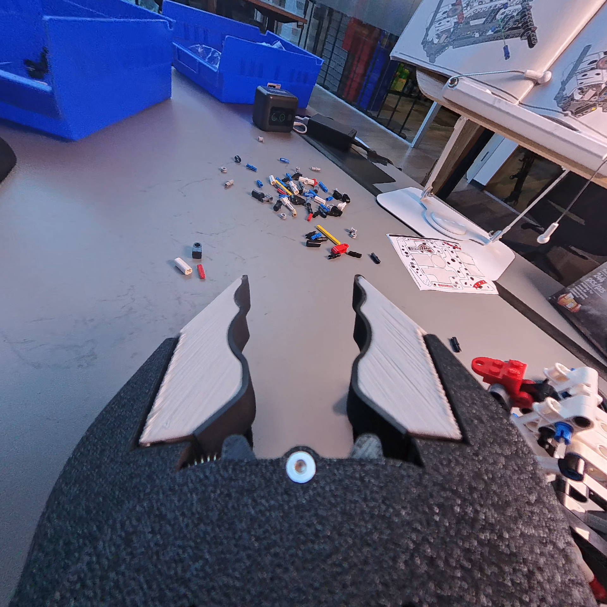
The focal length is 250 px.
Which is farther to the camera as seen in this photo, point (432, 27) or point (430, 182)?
point (430, 182)

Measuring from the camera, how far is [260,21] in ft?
10.997

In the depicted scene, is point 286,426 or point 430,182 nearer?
point 286,426

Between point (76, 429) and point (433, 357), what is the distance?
7.08 inches

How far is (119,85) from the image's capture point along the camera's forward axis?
317mm

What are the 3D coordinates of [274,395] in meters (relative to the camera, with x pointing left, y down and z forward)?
(0.020, 0.064, 0.177)

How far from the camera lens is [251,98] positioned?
0.563 m

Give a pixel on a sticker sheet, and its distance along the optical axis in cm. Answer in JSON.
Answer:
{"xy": [440, 262], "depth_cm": 35.1}

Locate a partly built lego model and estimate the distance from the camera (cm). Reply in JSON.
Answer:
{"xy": [558, 410], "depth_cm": 11.7}

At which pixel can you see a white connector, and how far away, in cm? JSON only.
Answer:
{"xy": [182, 265], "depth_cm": 21.9}

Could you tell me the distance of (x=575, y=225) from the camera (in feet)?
5.357

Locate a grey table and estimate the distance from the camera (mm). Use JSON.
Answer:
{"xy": [98, 312], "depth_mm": 180}

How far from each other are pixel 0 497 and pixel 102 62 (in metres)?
0.402

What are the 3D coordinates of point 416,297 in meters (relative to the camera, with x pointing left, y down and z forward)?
(-0.130, -0.007, 0.293)

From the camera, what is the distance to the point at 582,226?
1.610 m

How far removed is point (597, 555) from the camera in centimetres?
12.7

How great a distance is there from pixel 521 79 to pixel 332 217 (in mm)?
253

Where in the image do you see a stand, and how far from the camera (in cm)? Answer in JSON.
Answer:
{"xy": [525, 104], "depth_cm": 29.1}

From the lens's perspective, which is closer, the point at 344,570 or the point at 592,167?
the point at 344,570

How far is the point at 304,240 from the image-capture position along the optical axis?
30.4cm

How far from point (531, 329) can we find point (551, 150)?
207 mm

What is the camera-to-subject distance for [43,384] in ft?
0.476
